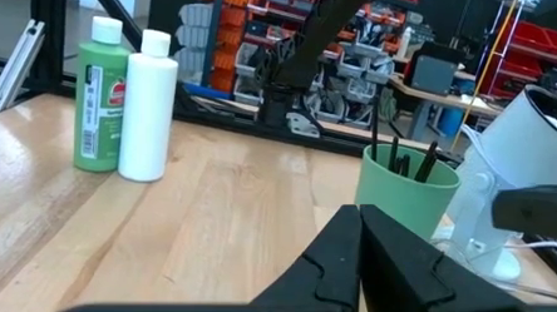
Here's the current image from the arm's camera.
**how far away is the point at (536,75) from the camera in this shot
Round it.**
approximately 382 cm

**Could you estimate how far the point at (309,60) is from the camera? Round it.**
approximately 62 cm

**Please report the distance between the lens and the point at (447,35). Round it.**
approximately 452 cm

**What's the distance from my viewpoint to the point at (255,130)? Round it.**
approximately 68 cm

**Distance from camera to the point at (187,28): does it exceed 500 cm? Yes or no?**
no

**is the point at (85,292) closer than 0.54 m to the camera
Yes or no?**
yes

